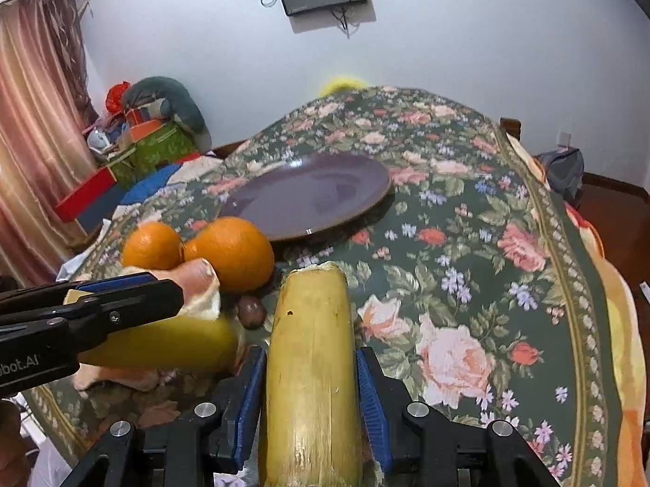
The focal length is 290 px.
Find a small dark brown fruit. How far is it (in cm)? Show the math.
Location: (250, 310)
Opposite edges: (238, 319), (262, 304)
Size in the image = sqrt((262 - 238)^2 + (319 - 304)^2) = 28 px
Real size: about 2.0 cm
Distance from the camera = focal length * real size / size in the image = 290 * 2.0 / 28 = 20.7 cm
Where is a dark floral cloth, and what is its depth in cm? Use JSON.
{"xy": [478, 297], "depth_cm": 18.0}
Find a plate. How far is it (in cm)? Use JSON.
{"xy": [317, 192], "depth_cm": 31.4}
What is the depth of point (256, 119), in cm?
146.4
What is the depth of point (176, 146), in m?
1.479
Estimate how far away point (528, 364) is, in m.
0.141
